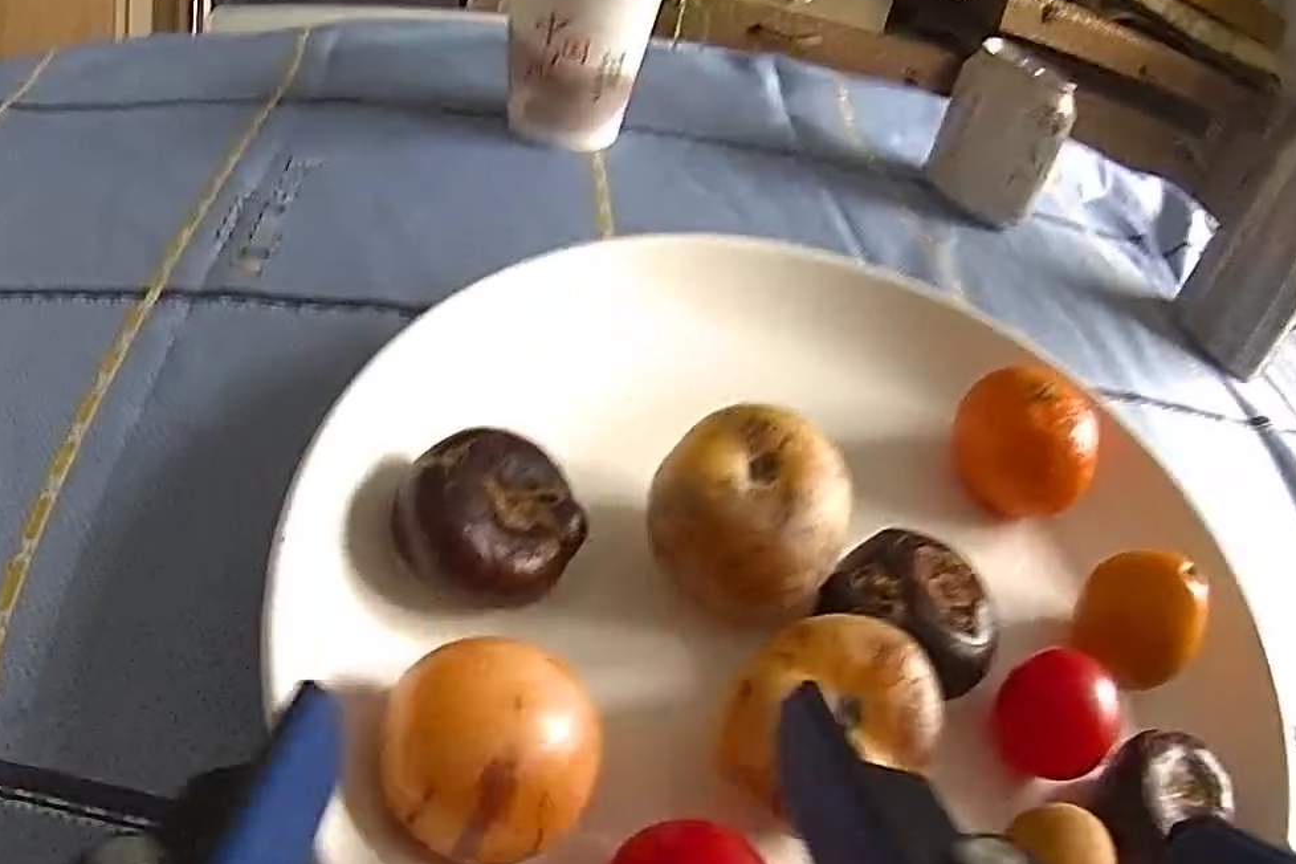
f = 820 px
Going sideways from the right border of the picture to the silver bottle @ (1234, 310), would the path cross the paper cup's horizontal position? No
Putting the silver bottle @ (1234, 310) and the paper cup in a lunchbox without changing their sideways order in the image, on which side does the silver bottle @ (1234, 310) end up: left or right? Right
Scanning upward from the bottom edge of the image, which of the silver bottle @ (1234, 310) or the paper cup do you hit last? The paper cup
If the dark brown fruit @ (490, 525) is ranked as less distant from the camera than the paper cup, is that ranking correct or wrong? Correct
